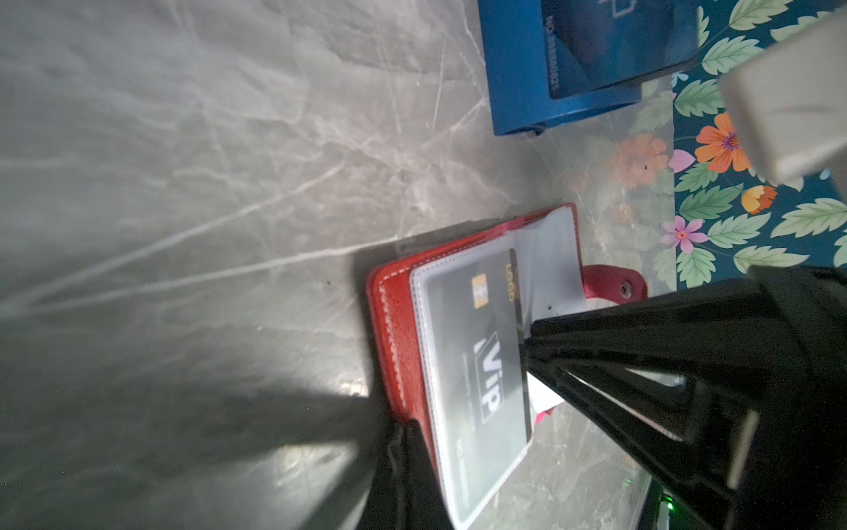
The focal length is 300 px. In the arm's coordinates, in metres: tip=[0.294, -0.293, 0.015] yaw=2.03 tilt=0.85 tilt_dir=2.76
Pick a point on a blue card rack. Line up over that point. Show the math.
Blue card rack: at (517, 69)
Going straight down, the gripper lands at: (401, 427)
Offset right in the picture ≈ 0.048 m
Offset up in the picture ≈ 0.129 m
Picture right, in the arm's axes = (cos(yaw), sin(yaw)) = (cos(2.03), sin(2.03)) = (-0.443, 0.896)
Picture up, in the arm's axes = (-sin(yaw), cos(yaw)) = (-0.896, -0.443)
Move = offset right * picture right + offset up * picture up = 0.048 * (-0.443, 0.896) + 0.129 * (-0.896, -0.443) = (-0.137, -0.014) m
Goal = tip + move = (0.294, -0.293) + (-0.137, -0.014) = (0.157, -0.307) m
Distance to move = sqrt((-0.137)^2 + (-0.014)^2) = 0.138 m
Lined up to begin with (within 0.02 m)? 0.138 >= 0.02, so no
